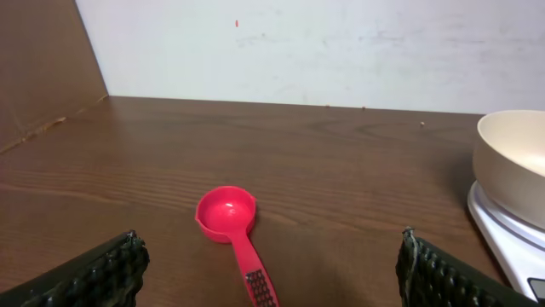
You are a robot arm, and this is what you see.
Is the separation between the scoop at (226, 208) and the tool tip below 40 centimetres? yes
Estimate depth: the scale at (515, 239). about 26.6 centimetres
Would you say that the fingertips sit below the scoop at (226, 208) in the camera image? yes
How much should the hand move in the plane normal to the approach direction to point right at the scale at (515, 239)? right 23.5 centimetres and down 11.9 centimetres
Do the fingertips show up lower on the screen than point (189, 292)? no
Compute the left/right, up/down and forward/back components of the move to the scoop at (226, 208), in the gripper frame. left 5.7 centimetres, down 12.8 centimetres and forward 19.2 centimetres
